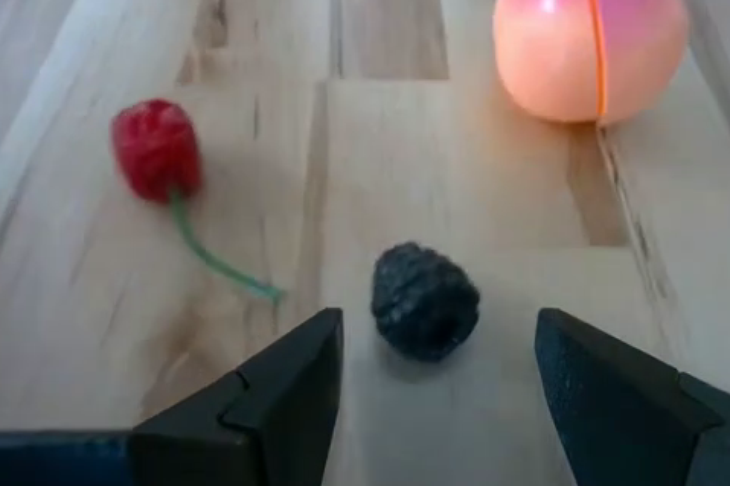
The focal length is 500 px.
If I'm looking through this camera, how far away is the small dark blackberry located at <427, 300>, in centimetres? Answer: 10.2 cm.
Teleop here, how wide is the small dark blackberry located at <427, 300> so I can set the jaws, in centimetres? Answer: 2.6 cm.
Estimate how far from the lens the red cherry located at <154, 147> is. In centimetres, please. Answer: 11.9 cm.
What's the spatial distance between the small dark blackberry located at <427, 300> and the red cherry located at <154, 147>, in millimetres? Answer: 77 mm.
